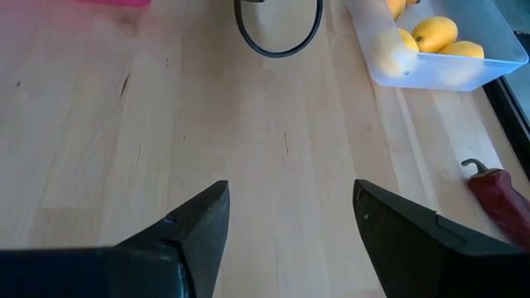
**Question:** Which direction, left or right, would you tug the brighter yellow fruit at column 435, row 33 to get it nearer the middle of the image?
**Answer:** Left

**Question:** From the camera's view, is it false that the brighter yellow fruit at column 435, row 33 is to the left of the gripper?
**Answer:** Yes

